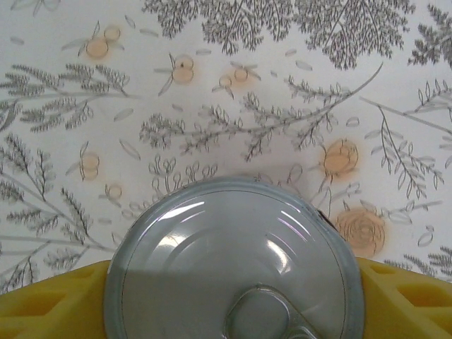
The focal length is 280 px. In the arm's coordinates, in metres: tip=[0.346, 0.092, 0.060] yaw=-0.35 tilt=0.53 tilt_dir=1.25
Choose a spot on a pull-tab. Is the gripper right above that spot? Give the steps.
Pull-tab: at (263, 313)
Spot straight below the gripper: (231, 274)
Gap right in the picture ≈ 0.009 m
Gap up in the picture ≈ -0.006 m
Picture right, in the arm's axes = (cos(yaw), sin(yaw)) = (cos(-0.35), sin(-0.35)) = (0.939, -0.343)
Picture up, in the arm's axes = (-sin(yaw), cos(yaw)) = (0.343, 0.939)
Move = gap right × picture right + gap up × picture up = 0.009 × (0.939, -0.343) + (-0.006) × (0.343, 0.939) = (0.006, -0.009) m
Target = tip + move = (0.346, 0.092) + (0.006, -0.009) = (0.352, 0.083) m
Distance to move = √(0.006² + (-0.009)²) = 0.011 m
Lined up (within 0.02 m)? 0.011 < 0.02, so yes
